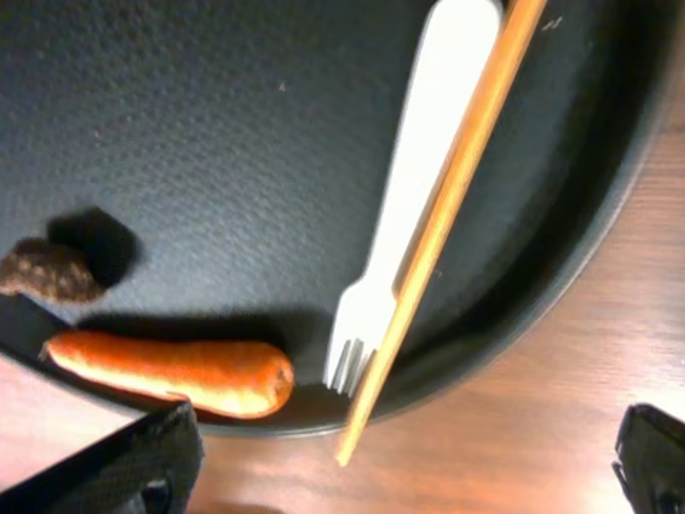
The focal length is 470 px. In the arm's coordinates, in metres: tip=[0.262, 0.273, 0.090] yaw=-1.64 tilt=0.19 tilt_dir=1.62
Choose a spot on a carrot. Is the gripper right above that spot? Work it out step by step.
Carrot: pixel (233, 376)
Going straight down, the gripper lands at: (458, 244)
Error right in the image ~ -0.087 m
Error up in the image ~ -0.055 m
Image right, in the arm's axes = (cos(yaw), sin(yaw)) = (cos(-1.64), sin(-1.64)) = (-0.069, -0.998)
Image up, in the arm's axes = (-sin(yaw), cos(yaw)) = (0.998, -0.069)
Move = error right * image right + error up * image up = -0.087 * (-0.069, -0.998) + (-0.055) * (0.998, -0.069) = (-0.049, 0.091) m
Goal = tip + move = (0.262, 0.273) + (-0.049, 0.091) = (0.213, 0.364) m
Distance to move = sqrt((-0.049)**2 + 0.091**2) = 0.103 m
Lined up (within 0.02 m)? 0.103 >= 0.02, so no
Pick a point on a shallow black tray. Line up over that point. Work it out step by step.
Shallow black tray: pixel (179, 126)
Going straight down, the gripper lands at: (458, 244)
Error right in the image ~ -0.109 m
Error up in the image ~ 0.040 m
Image right, in the arm's axes = (cos(yaw), sin(yaw)) = (cos(-1.64), sin(-1.64)) = (-0.069, -0.998)
Image up, in the arm's axes = (-sin(yaw), cos(yaw)) = (0.998, -0.069)
Move = error right * image right + error up * image up = -0.109 * (-0.069, -0.998) + 0.040 * (0.998, -0.069) = (0.047, 0.106) m
Goal = tip + move = (0.262, 0.273) + (0.047, 0.106) = (0.309, 0.379) m
Distance to move = sqrt(0.047**2 + 0.106**2) = 0.116 m
Lined up already (within 0.02 m)? 0.116 >= 0.02, so no
